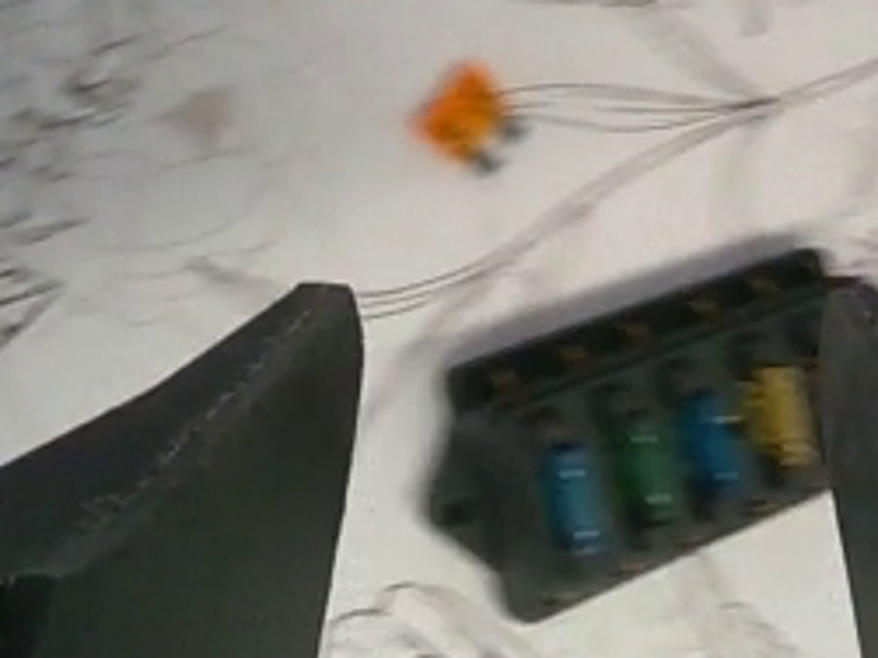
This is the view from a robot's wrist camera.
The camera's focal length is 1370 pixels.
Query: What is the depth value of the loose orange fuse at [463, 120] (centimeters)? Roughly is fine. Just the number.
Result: 28
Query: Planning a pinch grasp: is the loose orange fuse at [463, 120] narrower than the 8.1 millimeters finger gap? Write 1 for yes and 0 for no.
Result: 0
